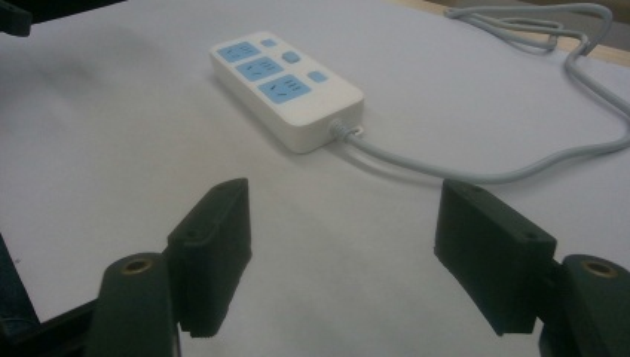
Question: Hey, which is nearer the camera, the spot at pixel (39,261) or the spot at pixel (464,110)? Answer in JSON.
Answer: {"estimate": "spot at pixel (39,261)"}

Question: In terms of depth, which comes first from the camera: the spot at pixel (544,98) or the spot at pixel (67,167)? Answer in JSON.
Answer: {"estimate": "spot at pixel (67,167)"}

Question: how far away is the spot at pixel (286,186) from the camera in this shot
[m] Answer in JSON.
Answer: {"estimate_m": 0.233}

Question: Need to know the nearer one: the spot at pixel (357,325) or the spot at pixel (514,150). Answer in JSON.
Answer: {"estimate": "spot at pixel (357,325)"}

